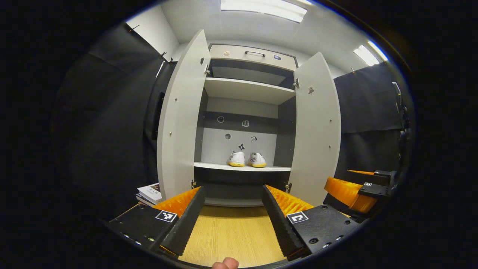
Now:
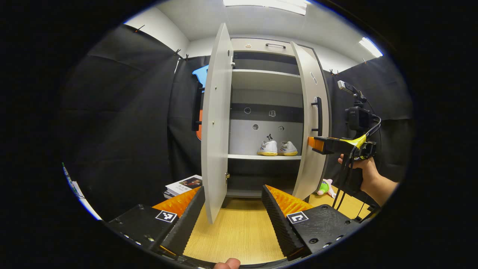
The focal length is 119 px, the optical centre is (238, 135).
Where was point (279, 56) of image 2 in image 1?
[257, 65]
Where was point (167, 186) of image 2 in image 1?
[139, 189]
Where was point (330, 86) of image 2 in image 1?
hidden
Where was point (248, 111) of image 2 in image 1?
[221, 120]
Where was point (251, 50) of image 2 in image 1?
[229, 58]
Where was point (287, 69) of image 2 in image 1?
[265, 78]
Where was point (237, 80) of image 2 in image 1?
[212, 89]
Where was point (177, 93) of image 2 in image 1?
[157, 97]
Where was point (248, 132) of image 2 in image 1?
[220, 141]
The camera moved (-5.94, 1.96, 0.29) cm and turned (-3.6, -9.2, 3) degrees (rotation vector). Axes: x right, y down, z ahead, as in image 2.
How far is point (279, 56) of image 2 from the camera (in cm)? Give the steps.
In image 1: (257, 65)
Lens distortion: too large to triangulate
Estimated depth ≈ 48.0 cm
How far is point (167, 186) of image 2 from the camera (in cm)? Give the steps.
In image 1: (139, 189)
Lens distortion: too large to triangulate
Estimated depth ≈ 48.1 cm
